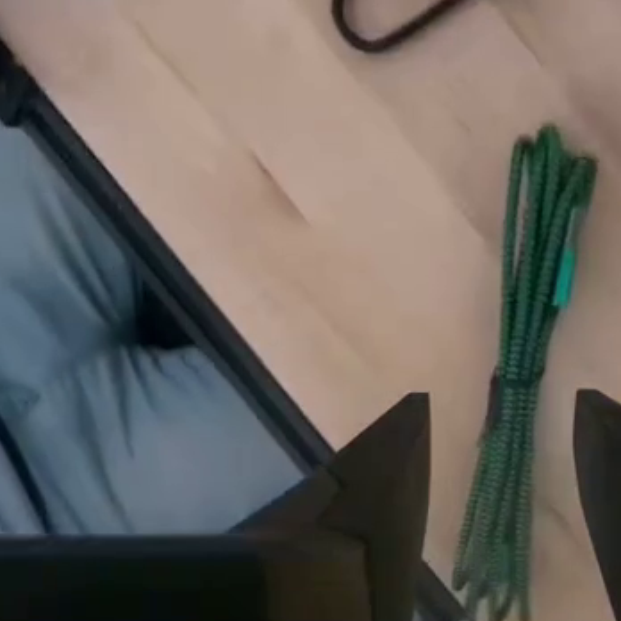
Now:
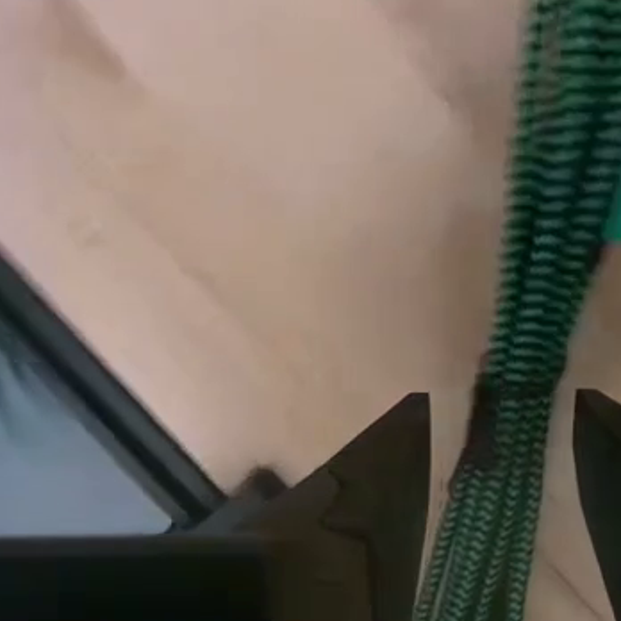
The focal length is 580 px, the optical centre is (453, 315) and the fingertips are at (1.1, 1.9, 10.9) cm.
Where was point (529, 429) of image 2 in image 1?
[523, 407]
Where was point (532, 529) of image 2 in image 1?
[528, 483]
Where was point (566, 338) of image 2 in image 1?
[541, 355]
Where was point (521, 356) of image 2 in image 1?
[514, 364]
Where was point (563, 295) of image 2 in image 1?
[534, 333]
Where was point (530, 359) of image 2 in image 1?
[519, 366]
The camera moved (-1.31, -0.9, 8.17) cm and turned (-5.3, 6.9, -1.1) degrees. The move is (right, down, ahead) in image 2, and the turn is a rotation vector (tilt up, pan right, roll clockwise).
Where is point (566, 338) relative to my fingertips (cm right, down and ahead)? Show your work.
Same point in image 1: (541, 355)
Lens distortion: small
Without the rotation = (541, 355) rotated by (5.3, -6.9, 1.1) degrees = (470, 302)
Disparity in x = 470 − 566 = -96 px
Pixels from centre = 470 − 453 = 17 px
Depth = (focal length × move right − pixels from centre × move ahead) ÷ disparity = (580 × (-1.31) − 17 × 8.17) ÷ (-96) = (-759.8 − 138.89) ÷ (-96) = -898.69 ÷ (-96) = 9.4 cm
Right of the camera = (x − centre x) × depth ÷ focal length = (566 − 453) × 9.4 ÷ 580 = 1.8 cm
Down from the camera = (y − centre y) × depth ÷ focal length = (338 − 315) × 9.4 ÷ 580 = 0.4 cm
Offset = (right, down, depth) − fingertips = (1.8, 0.4, 9.4) − (1.1, 1.9, 10.9) = (0.7, -1.5, -1.5) cm
Is that point where the fingertips would close? no
